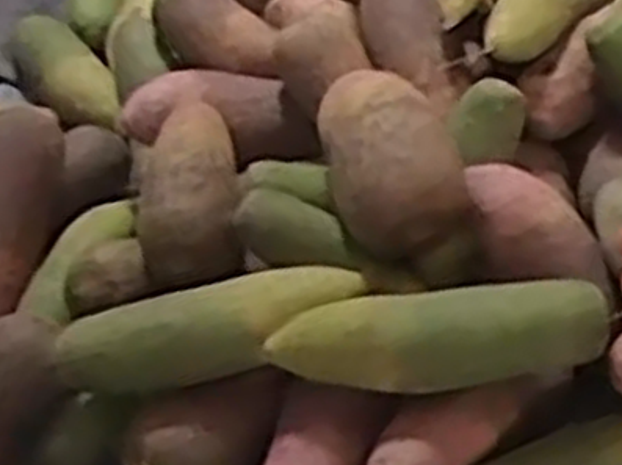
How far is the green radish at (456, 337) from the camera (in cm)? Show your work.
Opposite edges: (265, 356), (609, 322)
Physical span ~ 20.5 cm
Span in pixels = sqrt((609 - 265)**2 + (356 - 322)**2) = 346 px
Focal length ~ 1210 px
Depth = focal length * physical span / span in pixels = 1210 * 20.5 / 346 = 71.7 cm
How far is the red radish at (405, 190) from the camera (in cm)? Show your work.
Opposite edges: (377, 70), (433, 283)
Physical span ~ 14.7 cm
Span in pixels = sqrt((433 - 377)**2 + (283 - 70)**2) = 220 px
Depth = focal length * physical span / span in pixels = 1210 * 14.7 / 220 = 80.8 cm
